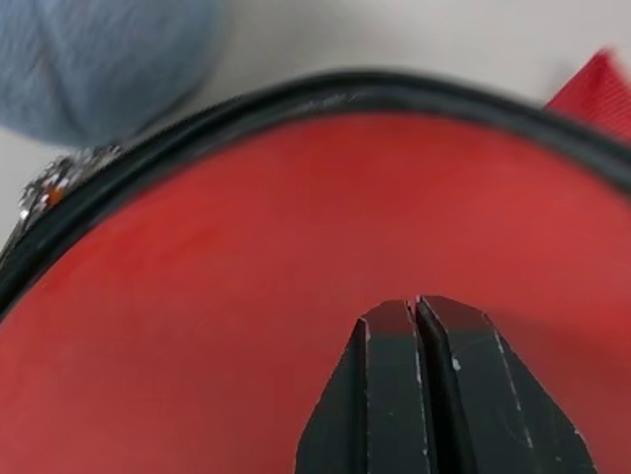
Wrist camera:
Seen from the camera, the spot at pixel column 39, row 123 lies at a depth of 16cm.
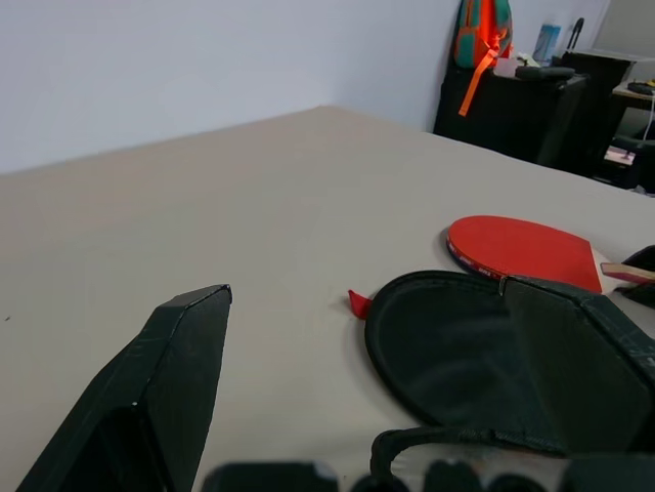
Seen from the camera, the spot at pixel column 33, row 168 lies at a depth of 47cm.
